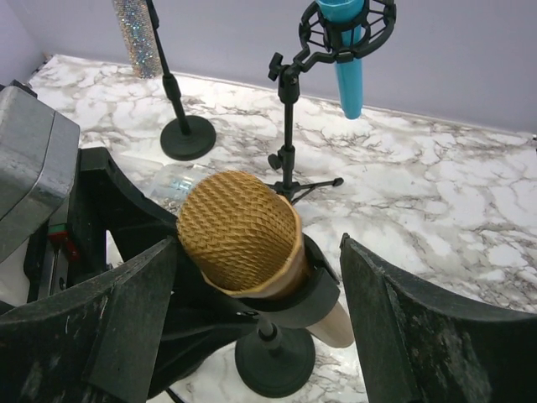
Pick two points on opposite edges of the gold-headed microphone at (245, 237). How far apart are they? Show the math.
Real size: about 4.6 cm
Edge pixels: (199, 269), (292, 207)
Size in the image = sqrt((292 - 199)^2 + (269 - 207)^2) = 112 px
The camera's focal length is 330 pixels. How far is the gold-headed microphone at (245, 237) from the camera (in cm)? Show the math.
Depth = focal length * real size / size in the image = 330 * 4.6 / 112 = 13.6 cm
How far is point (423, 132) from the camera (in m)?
0.66
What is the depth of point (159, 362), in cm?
17.5
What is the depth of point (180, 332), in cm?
16.1
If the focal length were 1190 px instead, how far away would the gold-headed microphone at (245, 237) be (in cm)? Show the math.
Depth = focal length * real size / size in the image = 1190 * 4.6 / 112 = 48.9 cm
